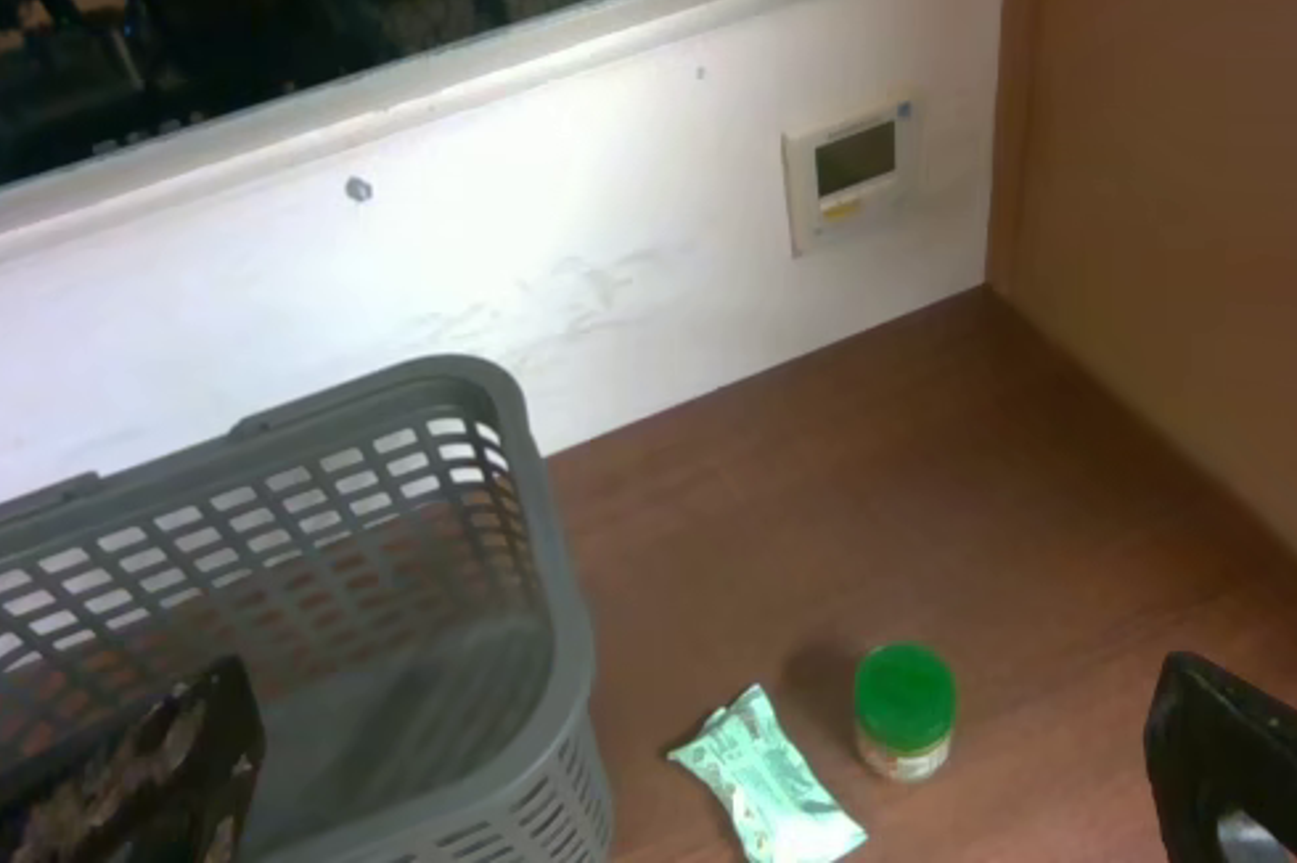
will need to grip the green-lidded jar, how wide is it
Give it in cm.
~6.1cm
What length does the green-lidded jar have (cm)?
~9.0cm
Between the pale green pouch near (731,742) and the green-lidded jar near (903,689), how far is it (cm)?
~13.1cm
